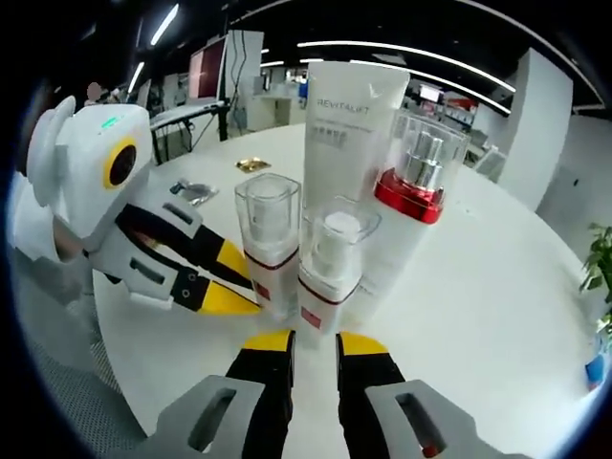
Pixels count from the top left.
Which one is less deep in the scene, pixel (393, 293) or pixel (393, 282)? The nearer one is pixel (393, 282).
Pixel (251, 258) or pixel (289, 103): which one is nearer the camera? Should be pixel (251, 258).
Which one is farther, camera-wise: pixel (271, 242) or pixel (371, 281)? Pixel (371, 281) is the more distant one.
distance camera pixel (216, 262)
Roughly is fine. Estimated at 13 centimeters.
